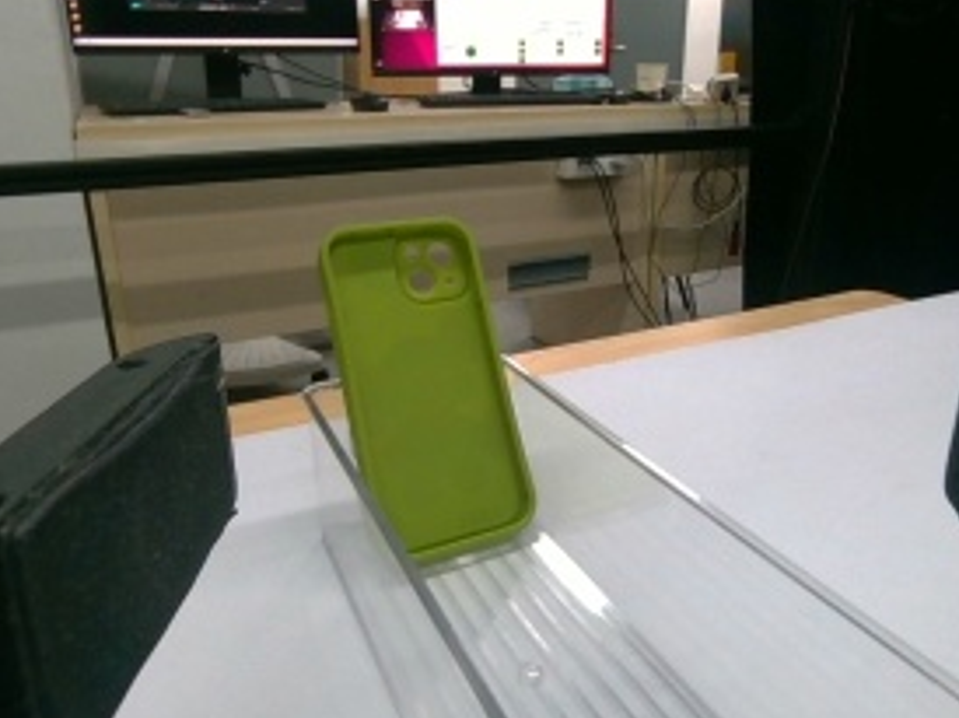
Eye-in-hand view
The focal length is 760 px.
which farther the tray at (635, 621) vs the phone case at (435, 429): the phone case
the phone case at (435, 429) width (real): 0.07 metres
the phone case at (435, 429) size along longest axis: 0.15 metres
